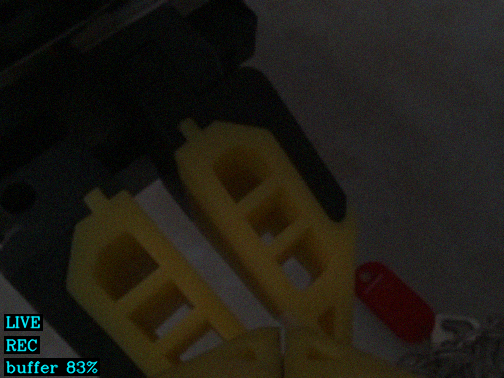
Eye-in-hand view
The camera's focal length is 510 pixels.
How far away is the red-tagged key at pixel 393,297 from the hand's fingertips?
Around 16.8 cm
